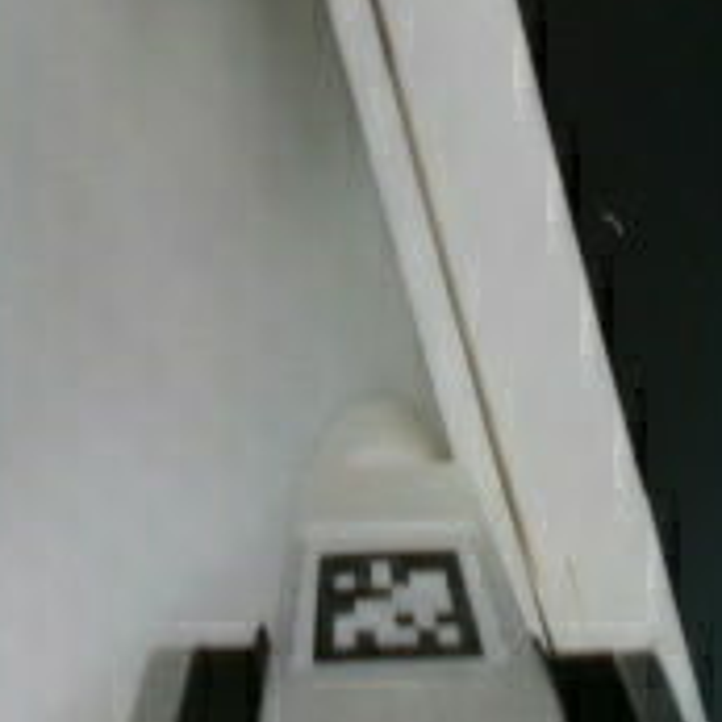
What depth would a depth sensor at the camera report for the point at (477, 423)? 12cm
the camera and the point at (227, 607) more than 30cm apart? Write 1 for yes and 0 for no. 0
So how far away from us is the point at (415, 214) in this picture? 12cm
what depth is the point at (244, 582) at 15cm
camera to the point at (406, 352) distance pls 14cm
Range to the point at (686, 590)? 15cm
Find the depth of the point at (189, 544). 15cm
